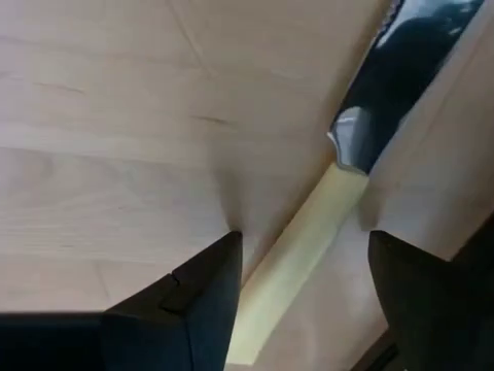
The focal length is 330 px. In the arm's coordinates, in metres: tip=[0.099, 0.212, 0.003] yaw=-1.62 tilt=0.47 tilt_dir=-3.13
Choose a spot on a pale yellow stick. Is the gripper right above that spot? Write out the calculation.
Pale yellow stick: at (281, 274)
Spot straight below the gripper: (303, 244)
Error right in the picture ≈ -0.007 m
Error up in the picture ≈ -0.012 m
Picture right, in the arm's axes = (cos(yaw), sin(yaw)) = (cos(-1.62), sin(-1.62)) = (-0.049, -0.999)
Picture up, in the arm's axes = (-sin(yaw), cos(yaw)) = (0.999, -0.049)
Move = error right · picture right + error up · picture up = -0.007 · (-0.049, -0.999) + (-0.012) · (0.999, -0.049) = (-0.012, 0.008) m
Goal = tip + move = (0.099, 0.212) + (-0.012, 0.008) = (0.087, 0.220) m
Length of the move = √((-0.012)² + 0.008²) = 0.014 m
Lined up (within 0.02 m)? 0.014 < 0.02, so yes
